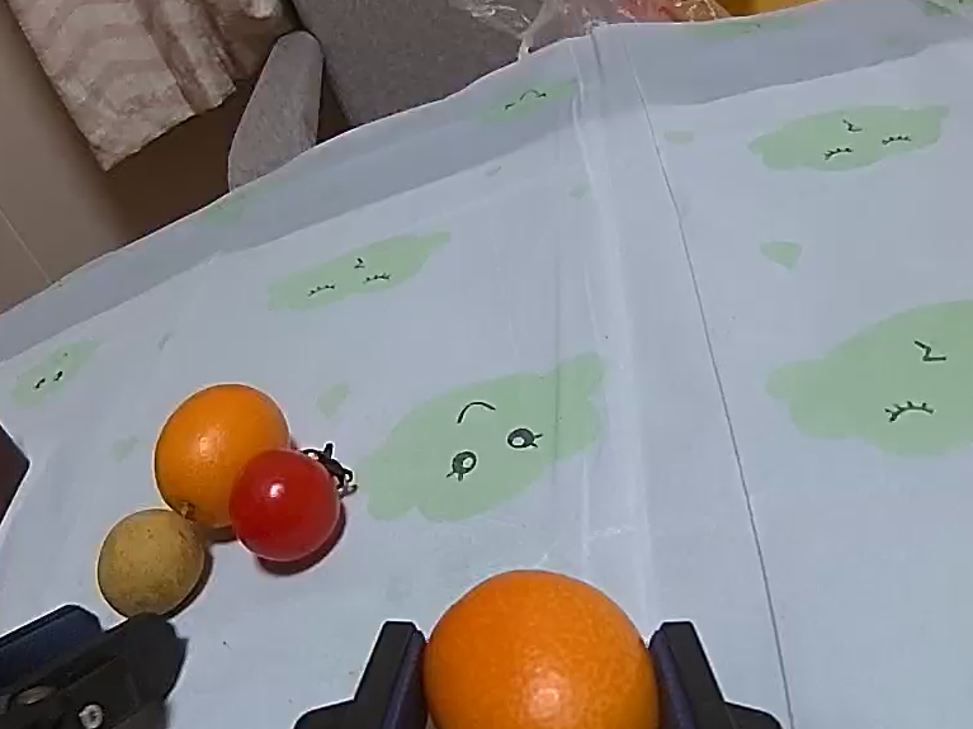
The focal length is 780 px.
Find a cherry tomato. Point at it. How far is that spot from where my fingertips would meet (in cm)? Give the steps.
Where the fingertips would meet: at (541, 650), depth ≈ 12.9 cm
Cherry tomato: at (280, 509), depth ≈ 16.9 cm
Forward = object depth - fingertip depth = 16.9 - 12.9 = 4.0 cm
Right of the fingertips ≈ -5.8 cm
Down from the fingertips ≈ -2.0 cm
Distance = √(forward² + right² + down²) = √(4.0² + (-5.8)² + (-2.0)²) = 7.3 cm
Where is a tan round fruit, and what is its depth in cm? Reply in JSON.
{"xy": [154, 554], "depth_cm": 16.6}
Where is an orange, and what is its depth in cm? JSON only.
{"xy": [541, 686], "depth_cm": 10.2}
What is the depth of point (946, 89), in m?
0.242
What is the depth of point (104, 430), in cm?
26.5
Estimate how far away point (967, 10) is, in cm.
29.3
